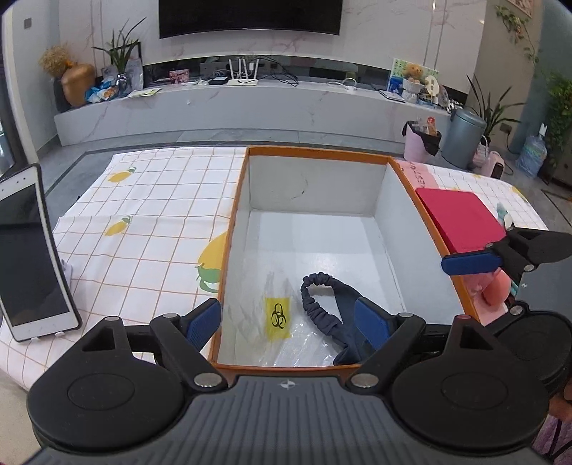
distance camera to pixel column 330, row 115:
152 cm
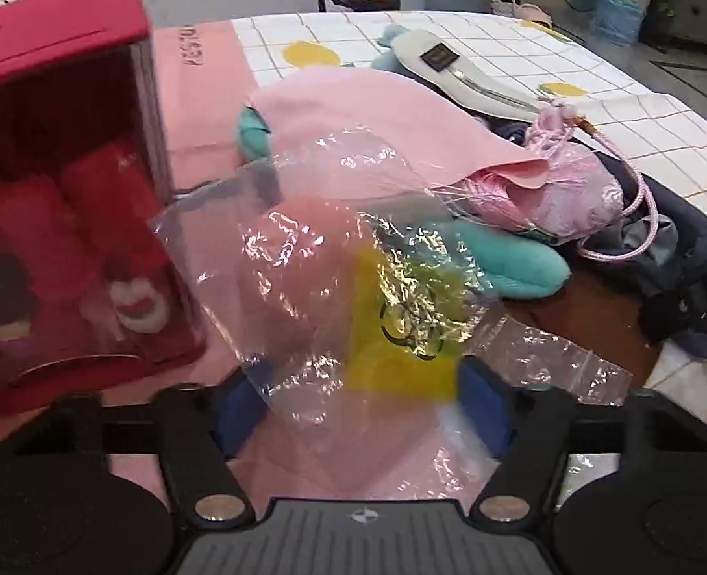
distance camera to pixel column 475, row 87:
26 cm
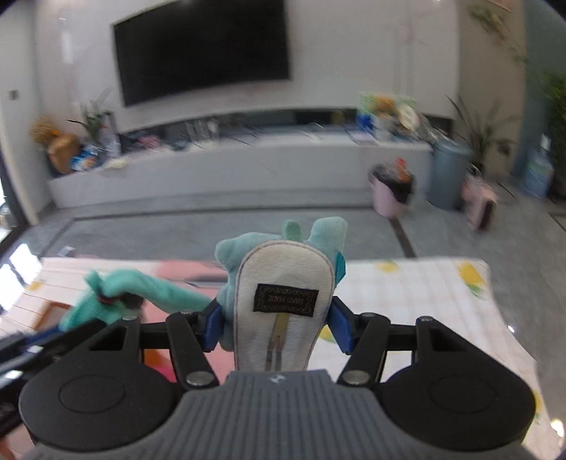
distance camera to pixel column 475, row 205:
116 cm
